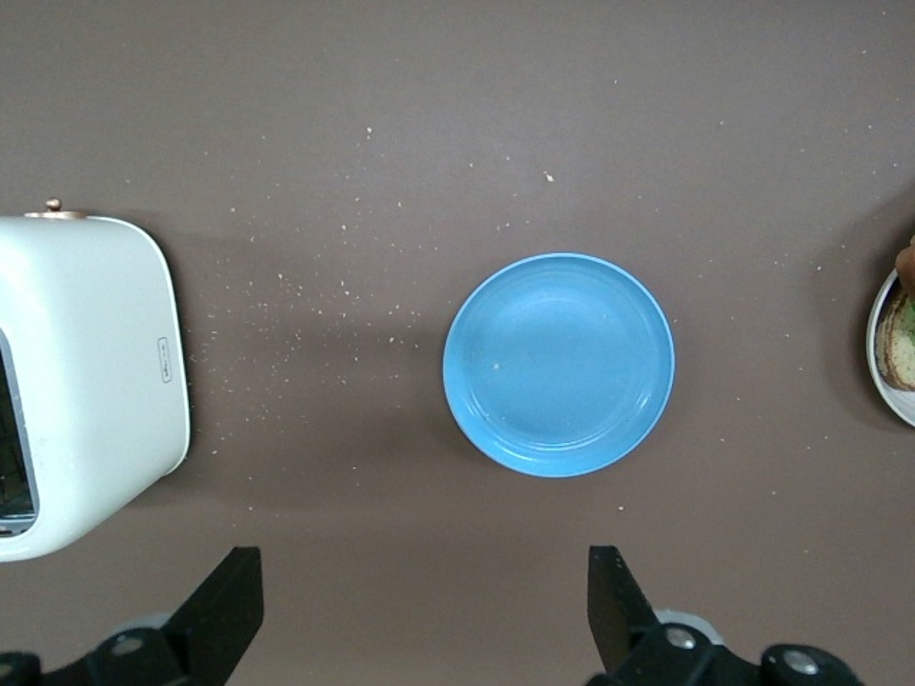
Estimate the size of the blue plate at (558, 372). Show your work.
Physical size ≈ 19.7 cm
Edges: (443, 365), (674, 365)
Apparent size = 674 − 443 = 231 px
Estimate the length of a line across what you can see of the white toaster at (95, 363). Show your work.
Physical size ≈ 22.5 cm
Edges: (95, 217), (95, 525)
Apparent size = 525 − 217 = 308 px
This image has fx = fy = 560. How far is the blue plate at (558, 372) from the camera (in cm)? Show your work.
Depth = focal length × physical size / apparent size = 560 × 19.7 / 231 = 47.8 cm
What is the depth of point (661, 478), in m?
0.523
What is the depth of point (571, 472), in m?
0.495
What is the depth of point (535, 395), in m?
0.498
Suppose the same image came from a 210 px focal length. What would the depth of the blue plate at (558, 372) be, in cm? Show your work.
Depth = focal length × physical size / apparent size = 210 × 19.7 / 231 = 17.9 cm
